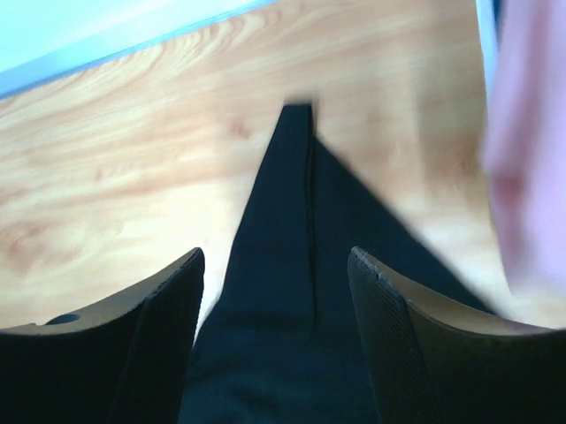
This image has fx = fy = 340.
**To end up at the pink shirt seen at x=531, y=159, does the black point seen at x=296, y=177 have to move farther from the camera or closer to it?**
closer

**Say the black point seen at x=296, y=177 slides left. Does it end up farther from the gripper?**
no

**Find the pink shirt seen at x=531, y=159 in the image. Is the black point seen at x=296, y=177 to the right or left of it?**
left

